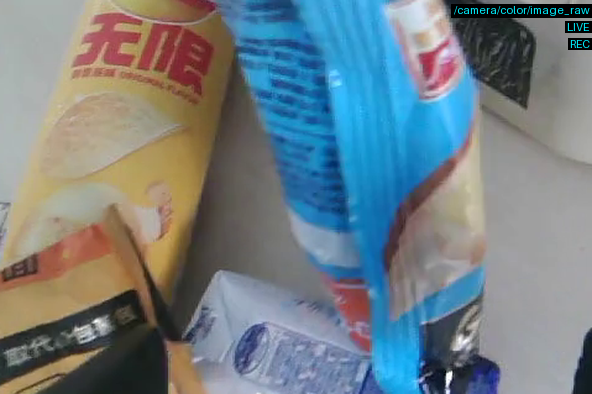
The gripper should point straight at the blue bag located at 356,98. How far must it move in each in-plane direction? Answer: left 3 mm / up 51 mm
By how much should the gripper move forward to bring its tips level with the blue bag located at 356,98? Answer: around 11 mm
